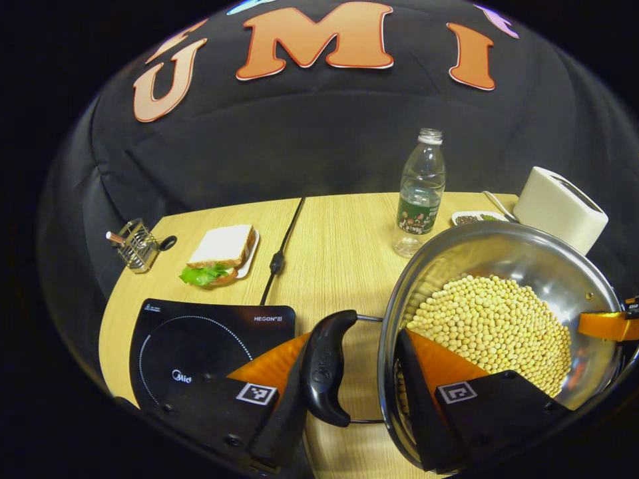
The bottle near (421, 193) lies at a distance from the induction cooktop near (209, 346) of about 34.6 centimeters.
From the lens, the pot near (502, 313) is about 14.0 centimeters away.
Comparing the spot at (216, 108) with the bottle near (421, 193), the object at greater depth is the spot at (216, 108).
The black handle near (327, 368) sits 9.3 centimeters from the camera.
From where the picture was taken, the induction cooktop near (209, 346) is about 19.6 centimeters away.
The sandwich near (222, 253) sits 33.0 centimeters from the camera.
